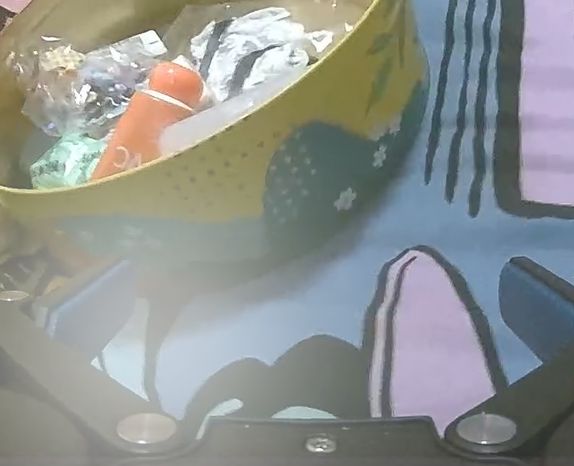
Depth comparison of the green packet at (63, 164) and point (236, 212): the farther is the green packet at (63, 164).
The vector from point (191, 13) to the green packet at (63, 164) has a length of 16.4 centimeters.
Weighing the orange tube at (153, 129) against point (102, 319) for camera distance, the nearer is point (102, 319).
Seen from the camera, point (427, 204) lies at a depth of 25.9 centimeters.
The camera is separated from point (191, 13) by 40.1 centimeters.
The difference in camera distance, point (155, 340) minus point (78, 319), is 15.4 centimeters.
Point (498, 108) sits 27.4 centimeters from the camera.
